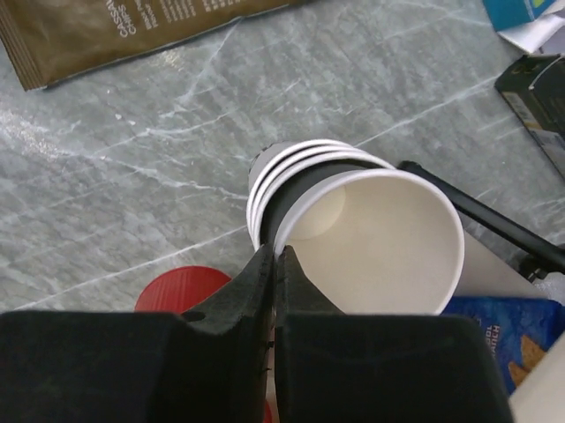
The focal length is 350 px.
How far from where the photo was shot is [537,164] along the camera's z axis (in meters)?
0.381

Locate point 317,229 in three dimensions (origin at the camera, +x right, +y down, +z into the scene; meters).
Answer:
(0.018, 0.012, 0.218)

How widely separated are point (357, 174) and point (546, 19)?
0.309 metres

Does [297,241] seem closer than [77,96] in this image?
Yes

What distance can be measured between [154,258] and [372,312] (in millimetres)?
214

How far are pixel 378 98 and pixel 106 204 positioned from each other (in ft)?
0.841

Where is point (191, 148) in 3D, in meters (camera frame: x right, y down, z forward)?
(-0.082, -0.052, 0.292)

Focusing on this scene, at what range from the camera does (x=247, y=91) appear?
0.290 metres

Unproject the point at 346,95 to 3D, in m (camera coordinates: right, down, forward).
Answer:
(0.052, -0.102, 0.310)

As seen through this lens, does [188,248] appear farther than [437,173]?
No

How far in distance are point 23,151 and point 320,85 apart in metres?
0.243

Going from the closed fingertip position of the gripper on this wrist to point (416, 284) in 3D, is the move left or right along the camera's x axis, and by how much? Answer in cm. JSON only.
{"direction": "right", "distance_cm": 6.7}

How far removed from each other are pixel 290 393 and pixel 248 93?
28.6cm

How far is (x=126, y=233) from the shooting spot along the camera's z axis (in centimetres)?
29.9

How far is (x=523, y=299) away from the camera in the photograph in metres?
0.377

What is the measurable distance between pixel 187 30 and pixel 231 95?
0.057 meters

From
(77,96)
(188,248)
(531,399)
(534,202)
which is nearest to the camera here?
(531,399)

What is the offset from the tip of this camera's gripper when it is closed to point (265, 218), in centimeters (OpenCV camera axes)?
(-0.6, -1.4, 1.6)

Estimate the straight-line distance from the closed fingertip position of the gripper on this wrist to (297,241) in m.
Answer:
0.070

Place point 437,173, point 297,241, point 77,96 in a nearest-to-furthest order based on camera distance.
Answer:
point 297,241
point 77,96
point 437,173

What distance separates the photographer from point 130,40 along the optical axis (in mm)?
247

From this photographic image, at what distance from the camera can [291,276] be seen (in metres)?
0.105

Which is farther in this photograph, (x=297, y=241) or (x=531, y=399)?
(x=297, y=241)

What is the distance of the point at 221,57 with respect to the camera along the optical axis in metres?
0.278

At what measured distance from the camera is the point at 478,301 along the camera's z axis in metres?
0.358

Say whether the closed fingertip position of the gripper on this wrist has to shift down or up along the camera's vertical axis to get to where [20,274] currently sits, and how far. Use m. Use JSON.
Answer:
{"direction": "down", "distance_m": 0.036}

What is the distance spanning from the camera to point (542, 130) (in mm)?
341
